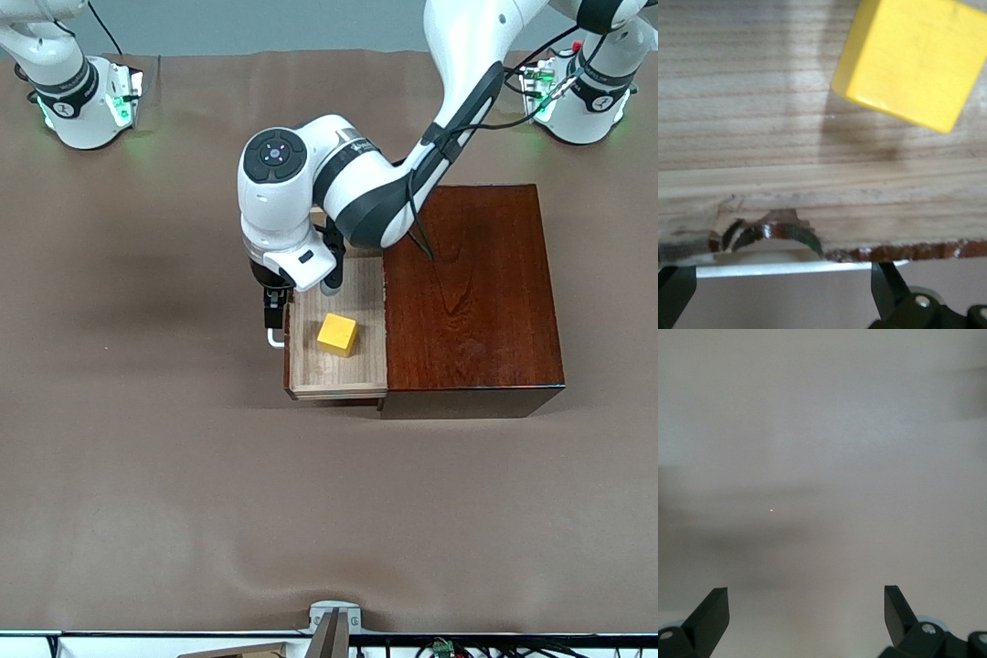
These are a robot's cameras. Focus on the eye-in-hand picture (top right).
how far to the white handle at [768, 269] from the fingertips The Euclidean distance from the gripper fingertips to the white handle at [768, 269] is 8 millimeters.
